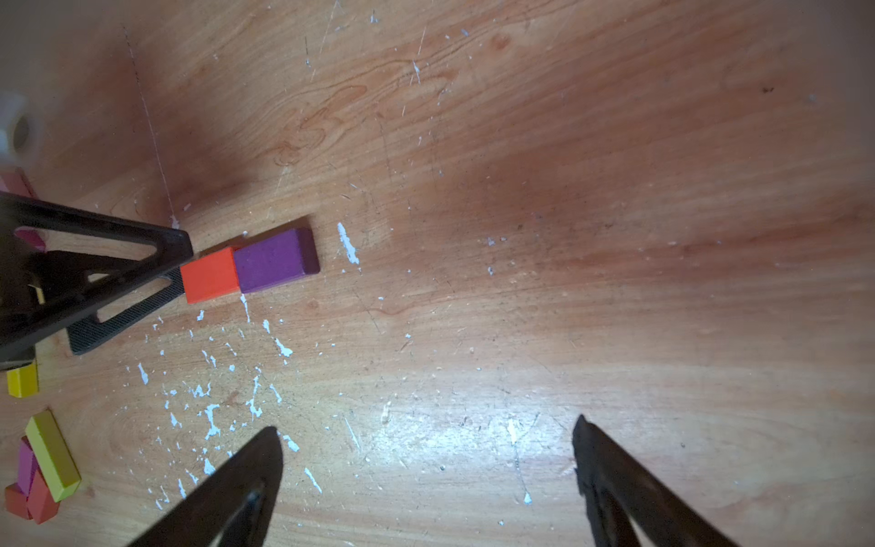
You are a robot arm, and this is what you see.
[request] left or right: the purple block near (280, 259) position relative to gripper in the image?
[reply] Left.
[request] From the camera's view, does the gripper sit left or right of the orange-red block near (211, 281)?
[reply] Right.
